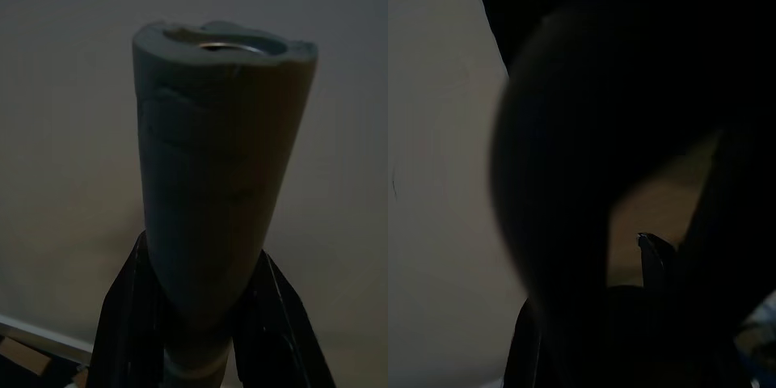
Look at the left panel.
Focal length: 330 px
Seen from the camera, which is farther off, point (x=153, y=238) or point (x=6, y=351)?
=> Point (x=6, y=351) is further.
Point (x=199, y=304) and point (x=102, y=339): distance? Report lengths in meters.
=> I'd say 0.020 metres.
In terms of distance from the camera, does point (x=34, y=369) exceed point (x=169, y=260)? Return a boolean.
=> true
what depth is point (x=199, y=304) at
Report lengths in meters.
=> 0.068 metres or so.
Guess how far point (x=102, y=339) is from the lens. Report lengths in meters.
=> I'd estimate 0.059 metres.
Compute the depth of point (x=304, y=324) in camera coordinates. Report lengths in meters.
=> Roughly 0.066 metres from the viewpoint.
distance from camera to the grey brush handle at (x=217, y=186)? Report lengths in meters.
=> That's 0.054 metres.
